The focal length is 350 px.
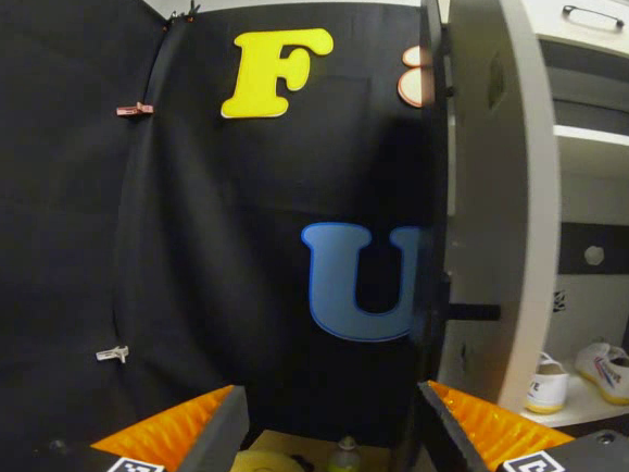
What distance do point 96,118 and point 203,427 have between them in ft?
2.794

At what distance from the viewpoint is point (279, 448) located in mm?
757

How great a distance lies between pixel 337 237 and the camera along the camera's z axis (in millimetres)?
831

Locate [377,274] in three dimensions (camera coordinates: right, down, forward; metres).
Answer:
(0.151, 0.106, 0.822)

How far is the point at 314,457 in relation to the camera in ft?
2.381

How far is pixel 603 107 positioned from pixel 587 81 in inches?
6.79

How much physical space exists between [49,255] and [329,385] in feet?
2.494

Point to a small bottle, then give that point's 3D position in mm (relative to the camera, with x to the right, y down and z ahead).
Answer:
(342, 469), at (50, 515, 531)

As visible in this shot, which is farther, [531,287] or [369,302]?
[369,302]

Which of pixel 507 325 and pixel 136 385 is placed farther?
pixel 136 385

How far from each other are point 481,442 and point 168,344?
89.2 centimetres

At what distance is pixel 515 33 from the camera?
0.125 metres

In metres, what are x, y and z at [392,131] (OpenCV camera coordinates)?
(0.194, -0.296, 0.813)

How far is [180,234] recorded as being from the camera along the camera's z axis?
0.833 meters

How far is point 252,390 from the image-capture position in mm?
850

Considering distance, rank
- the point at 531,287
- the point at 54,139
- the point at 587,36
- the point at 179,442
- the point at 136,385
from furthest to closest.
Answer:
the point at 136,385
the point at 54,139
the point at 587,36
the point at 531,287
the point at 179,442

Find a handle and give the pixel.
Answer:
(594, 17)

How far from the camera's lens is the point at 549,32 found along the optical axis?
1.053 ft

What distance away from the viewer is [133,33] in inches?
28.36
